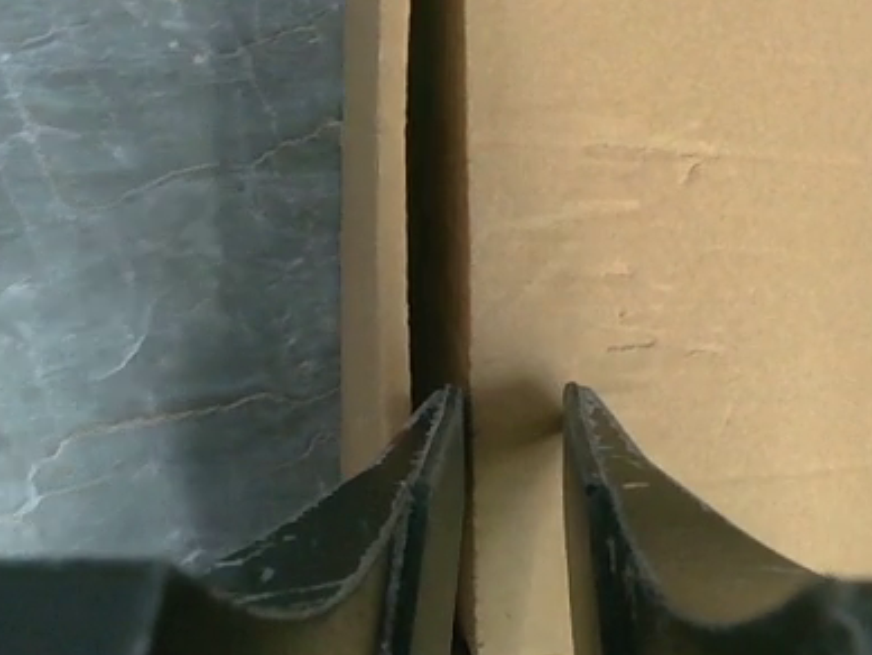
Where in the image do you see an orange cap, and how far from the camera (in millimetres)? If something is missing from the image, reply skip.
skip
Would lining up on the paper box at (801, 209) mean heading right? (Y/N)
If something is missing from the image, reply skip.
Y
